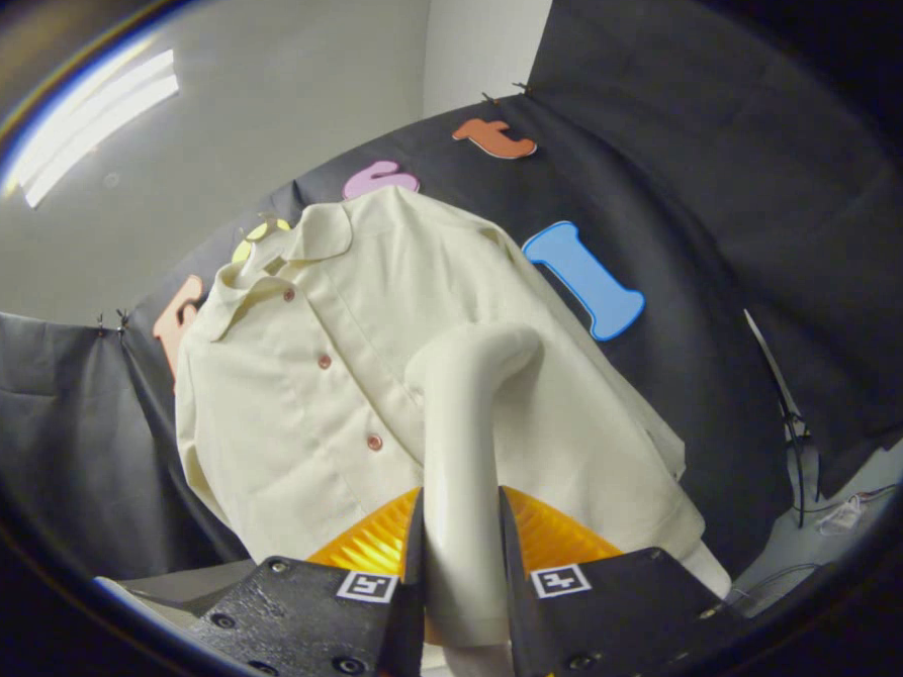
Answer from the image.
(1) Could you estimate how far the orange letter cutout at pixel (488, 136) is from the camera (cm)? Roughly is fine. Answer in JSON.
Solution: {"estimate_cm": 83}
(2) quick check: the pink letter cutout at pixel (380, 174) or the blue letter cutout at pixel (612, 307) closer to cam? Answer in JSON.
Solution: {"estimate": "blue letter cutout"}
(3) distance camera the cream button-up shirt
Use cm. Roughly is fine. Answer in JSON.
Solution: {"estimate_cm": 27}
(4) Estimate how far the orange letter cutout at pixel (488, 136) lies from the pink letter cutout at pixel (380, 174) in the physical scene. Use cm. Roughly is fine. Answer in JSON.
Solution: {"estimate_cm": 36}
